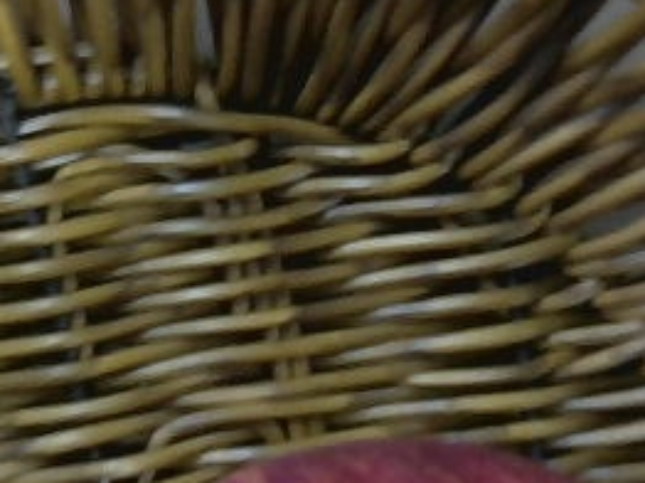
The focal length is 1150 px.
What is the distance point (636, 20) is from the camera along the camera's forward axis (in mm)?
154

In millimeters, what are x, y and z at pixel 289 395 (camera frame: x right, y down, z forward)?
(-6, 26, 196)

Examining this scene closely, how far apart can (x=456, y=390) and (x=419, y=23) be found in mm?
66

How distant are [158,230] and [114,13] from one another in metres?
0.037

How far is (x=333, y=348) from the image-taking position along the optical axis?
0.637ft

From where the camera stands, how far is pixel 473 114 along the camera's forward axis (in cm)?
18.2

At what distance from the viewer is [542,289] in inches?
7.63

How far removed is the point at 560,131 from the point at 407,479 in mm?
61

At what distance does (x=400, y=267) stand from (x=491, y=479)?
5.4 cm

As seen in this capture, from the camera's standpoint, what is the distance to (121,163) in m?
0.185

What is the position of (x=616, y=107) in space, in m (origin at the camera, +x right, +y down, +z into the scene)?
(0.042, -0.019, 0.168)

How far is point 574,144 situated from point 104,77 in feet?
0.238

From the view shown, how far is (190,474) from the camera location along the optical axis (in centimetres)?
19.9

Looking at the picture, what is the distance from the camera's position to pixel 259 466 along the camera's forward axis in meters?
0.154

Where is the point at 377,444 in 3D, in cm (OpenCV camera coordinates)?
(0.8, 2.8, 15.6)

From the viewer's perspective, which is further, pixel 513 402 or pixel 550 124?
pixel 513 402

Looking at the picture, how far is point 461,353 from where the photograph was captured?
0.644ft

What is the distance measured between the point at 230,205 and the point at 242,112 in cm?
1.6

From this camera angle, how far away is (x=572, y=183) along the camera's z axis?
0.596ft
